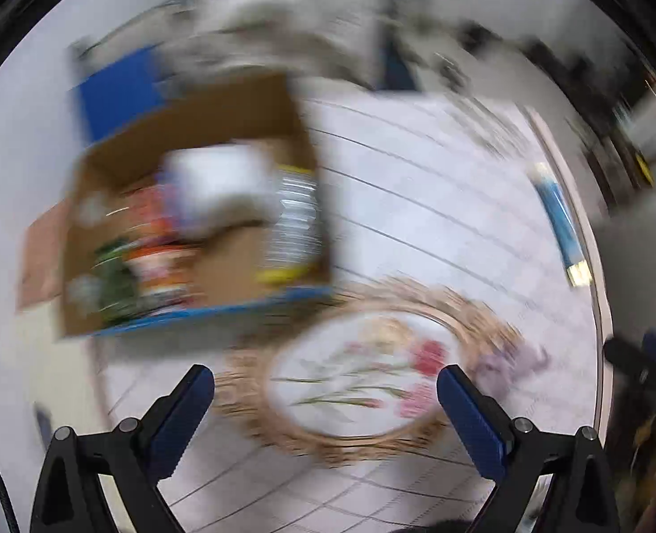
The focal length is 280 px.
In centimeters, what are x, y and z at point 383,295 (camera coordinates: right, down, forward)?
(6.1, 3.2, 29.3)

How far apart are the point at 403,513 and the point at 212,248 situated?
416 mm

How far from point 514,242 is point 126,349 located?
54.6cm

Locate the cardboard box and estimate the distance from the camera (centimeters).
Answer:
[197,296], 28.7 centimeters

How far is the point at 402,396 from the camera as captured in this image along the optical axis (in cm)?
26.8

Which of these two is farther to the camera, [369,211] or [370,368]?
[369,211]

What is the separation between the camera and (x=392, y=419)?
0.262 meters

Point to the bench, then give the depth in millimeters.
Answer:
(434, 198), 318 millimeters

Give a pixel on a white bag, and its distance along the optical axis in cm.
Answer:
[219, 180], 24.8 cm

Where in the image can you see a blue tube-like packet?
(560, 220)

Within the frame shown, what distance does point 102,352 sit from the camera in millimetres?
286

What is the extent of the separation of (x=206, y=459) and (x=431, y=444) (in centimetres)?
27.7

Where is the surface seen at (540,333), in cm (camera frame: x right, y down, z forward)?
(28.5, 8.3, 27.4)

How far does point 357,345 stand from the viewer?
28.2cm

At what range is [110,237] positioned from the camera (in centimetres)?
31.3

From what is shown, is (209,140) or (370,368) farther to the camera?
(209,140)

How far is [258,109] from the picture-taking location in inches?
11.59

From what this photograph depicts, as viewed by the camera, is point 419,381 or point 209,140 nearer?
point 419,381

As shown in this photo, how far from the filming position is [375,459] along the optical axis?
25.1 cm

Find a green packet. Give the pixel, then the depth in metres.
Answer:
[113,274], 0.253 metres

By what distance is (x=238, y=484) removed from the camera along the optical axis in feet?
0.805

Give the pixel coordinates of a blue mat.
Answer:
(117,91)

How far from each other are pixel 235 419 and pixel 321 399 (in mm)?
106
